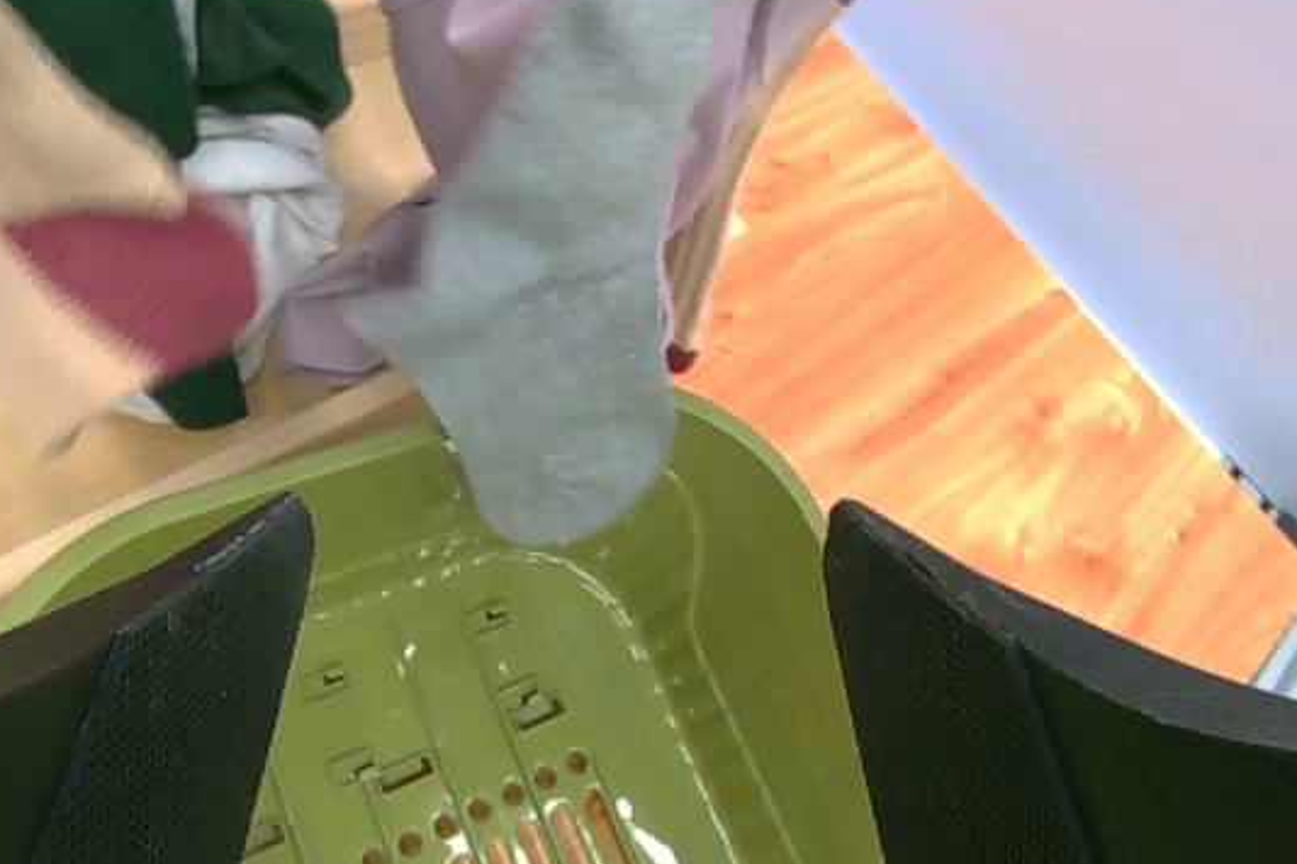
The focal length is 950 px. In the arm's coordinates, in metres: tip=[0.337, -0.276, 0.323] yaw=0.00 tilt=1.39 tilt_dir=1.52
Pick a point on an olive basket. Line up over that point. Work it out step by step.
Olive basket: pixel (753, 616)
Going straight down, the gripper lands at: (381, 784)
Offset right in the picture ≈ 0.134 m
Offset up in the picture ≈ 0.059 m
Picture right, in the arm's axes = (cos(yaw), sin(yaw)) = (cos(0.00), sin(0.00)) = (1.000, 0.000)
Picture up, in the arm's axes = (-sin(yaw), cos(yaw)) = (0.000, 1.000)
Move = offset right · picture right + offset up · picture up = 0.134 · (1.000, 0.000) + 0.059 · (0.000, 1.000) = (0.134, 0.059) m
Goal = tip + move = (0.337, -0.276) + (0.134, 0.059) = (0.471, -0.217) m
Length of the move = √(0.134² + 0.059²) = 0.146 m
Lined up before the move (within 0.02 m)? 0.146 ≥ 0.02, so no
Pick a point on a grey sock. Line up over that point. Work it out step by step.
Grey sock: pixel (546, 276)
Going straight down, the gripper lands at: (381, 784)
Offset right in the picture ≈ 0.008 m
Offset up in the picture ≈ 0.089 m
Picture right, in the arm's axes = (cos(yaw), sin(yaw)) = (cos(0.00), sin(0.00)) = (1.000, 0.000)
Picture up, in the arm's axes = (-sin(yaw), cos(yaw)) = (0.000, 1.000)
Move = offset right · picture right + offset up · picture up = 0.008 · (1.000, 0.000) + 0.089 · (0.000, 1.000) = (0.008, 0.089) m
Goal = tip + move = (0.337, -0.276) + (0.008, 0.089) = (0.345, -0.187) m
Length of the move = √(0.008² + 0.089²) = 0.089 m
Lined up before the move (within 0.02 m)? 0.089 ≥ 0.02, so no
